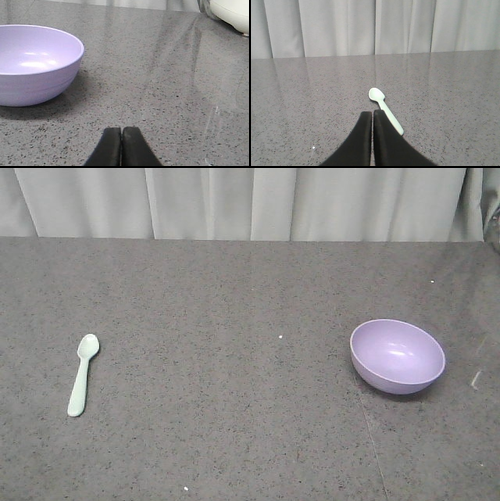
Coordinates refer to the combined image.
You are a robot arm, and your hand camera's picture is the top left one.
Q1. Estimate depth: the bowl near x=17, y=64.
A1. 37.4 cm or so.

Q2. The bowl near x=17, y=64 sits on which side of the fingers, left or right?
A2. I'm going with left.

